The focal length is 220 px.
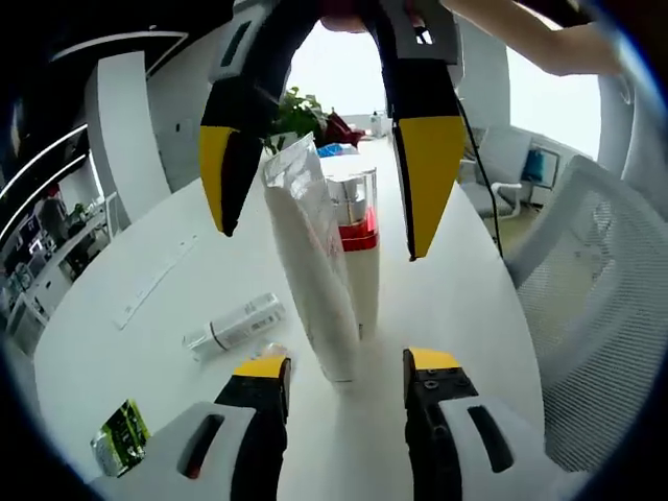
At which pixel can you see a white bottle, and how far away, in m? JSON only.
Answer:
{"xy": [360, 265], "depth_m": 0.136}

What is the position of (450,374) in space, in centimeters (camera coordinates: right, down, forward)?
(4.4, 4.8, 6.9)

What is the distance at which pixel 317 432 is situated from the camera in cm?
13.5

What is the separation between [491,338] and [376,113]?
1506mm

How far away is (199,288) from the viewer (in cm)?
28.8

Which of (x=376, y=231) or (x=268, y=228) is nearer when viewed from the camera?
(x=376, y=231)

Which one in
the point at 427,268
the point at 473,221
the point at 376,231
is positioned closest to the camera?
the point at 376,231

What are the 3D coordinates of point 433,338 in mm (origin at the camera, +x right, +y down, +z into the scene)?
(94, 87, 196)

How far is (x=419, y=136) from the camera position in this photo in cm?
6.7

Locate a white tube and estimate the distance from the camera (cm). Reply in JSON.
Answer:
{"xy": [312, 261], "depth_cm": 6.9}

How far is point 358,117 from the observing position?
1.90 meters

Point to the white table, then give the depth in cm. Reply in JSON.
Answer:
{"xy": [469, 304], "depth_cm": 22.0}

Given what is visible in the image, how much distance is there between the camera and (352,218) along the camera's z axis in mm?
126

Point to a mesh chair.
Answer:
(595, 292)

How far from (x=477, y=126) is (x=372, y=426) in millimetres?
2369

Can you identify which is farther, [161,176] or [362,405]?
[161,176]

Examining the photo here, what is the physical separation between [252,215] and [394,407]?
452 mm

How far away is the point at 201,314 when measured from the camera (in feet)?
0.81

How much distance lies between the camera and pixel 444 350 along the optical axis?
0.18 metres

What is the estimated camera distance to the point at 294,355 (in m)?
0.20

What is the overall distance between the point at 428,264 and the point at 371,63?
227.8 centimetres
